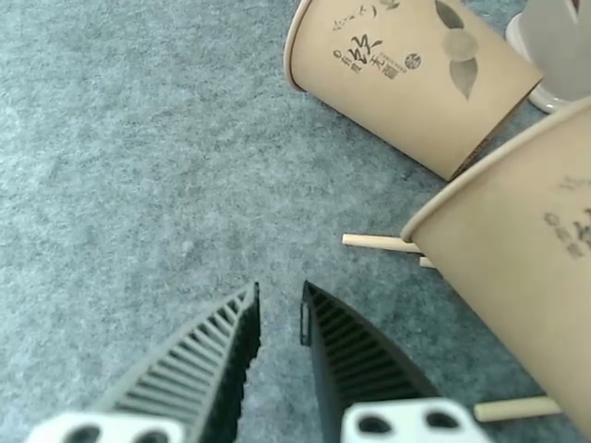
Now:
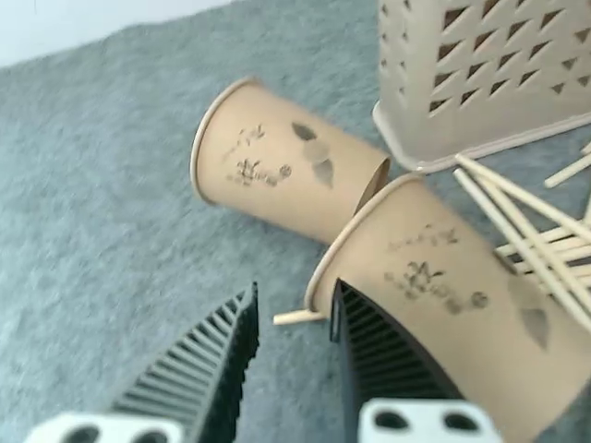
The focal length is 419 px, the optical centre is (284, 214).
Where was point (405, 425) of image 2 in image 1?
on the gripper
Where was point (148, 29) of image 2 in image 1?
out of view
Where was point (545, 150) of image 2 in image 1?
out of view
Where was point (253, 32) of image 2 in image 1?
out of view
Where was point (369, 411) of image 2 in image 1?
on the gripper
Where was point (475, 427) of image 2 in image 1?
on the gripper
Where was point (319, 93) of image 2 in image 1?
out of view
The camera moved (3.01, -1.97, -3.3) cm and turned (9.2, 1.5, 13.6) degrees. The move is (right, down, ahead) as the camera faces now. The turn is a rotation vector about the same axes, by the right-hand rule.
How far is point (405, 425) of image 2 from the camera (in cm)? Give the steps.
In image 1: it moves with the camera, so can't triangulate
Depth ≈ 7.3 cm
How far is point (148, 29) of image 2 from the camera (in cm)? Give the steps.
In image 1: out of view, so can't triangulate
Depth ≈ 32.8 cm
